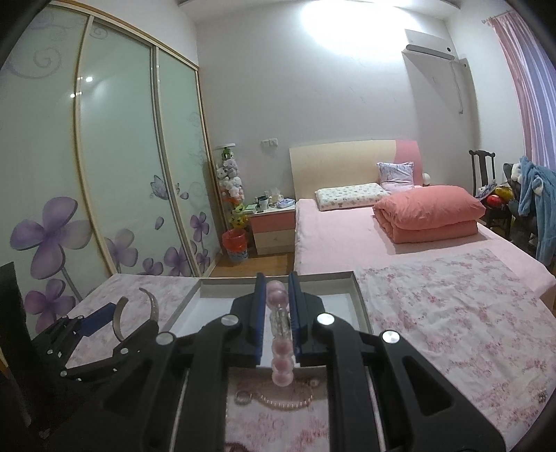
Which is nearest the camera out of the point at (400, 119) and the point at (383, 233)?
The point at (383, 233)
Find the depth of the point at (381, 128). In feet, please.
6.3 feet
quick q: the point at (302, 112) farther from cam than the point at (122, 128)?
Yes
